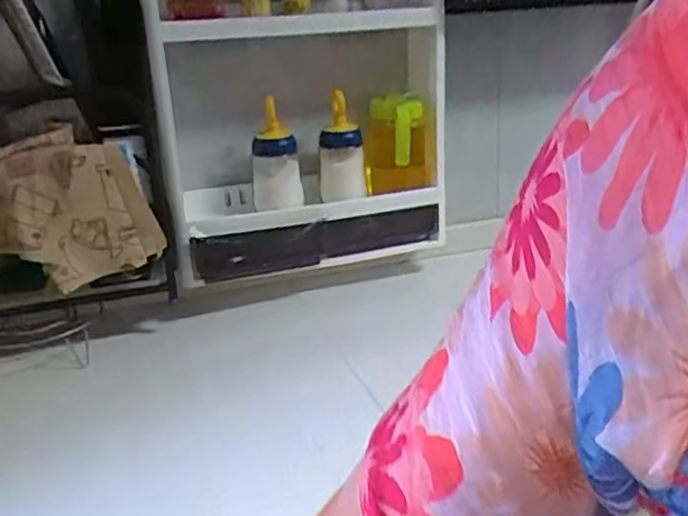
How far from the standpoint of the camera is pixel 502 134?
1177mm

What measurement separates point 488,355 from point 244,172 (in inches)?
39.15

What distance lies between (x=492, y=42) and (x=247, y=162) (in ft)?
1.510

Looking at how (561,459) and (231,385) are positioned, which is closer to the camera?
(561,459)

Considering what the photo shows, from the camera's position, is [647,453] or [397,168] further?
[397,168]

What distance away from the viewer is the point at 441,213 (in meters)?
1.055

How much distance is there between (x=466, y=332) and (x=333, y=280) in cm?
82.4

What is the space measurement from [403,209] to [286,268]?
0.698ft

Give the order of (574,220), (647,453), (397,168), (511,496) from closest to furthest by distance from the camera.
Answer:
(647,453)
(574,220)
(511,496)
(397,168)

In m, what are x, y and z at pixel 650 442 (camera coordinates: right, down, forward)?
(0.084, 0.050, 0.181)

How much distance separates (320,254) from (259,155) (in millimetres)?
171

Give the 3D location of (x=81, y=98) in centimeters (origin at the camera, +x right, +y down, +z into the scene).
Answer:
(-38.7, -23.6, 97.9)

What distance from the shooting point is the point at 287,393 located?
1.039 m

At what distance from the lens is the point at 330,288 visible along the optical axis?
3.500 ft

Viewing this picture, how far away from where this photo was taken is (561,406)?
0.719 ft

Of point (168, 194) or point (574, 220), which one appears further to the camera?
point (168, 194)

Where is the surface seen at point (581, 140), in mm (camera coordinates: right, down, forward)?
(76, -37, 211)

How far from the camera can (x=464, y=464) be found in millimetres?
238

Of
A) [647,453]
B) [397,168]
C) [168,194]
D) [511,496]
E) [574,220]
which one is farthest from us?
[397,168]

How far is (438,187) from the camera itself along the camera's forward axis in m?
1.039

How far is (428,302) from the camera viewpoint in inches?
45.77

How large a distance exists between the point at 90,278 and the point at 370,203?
0.431m

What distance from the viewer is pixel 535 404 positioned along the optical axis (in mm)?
222
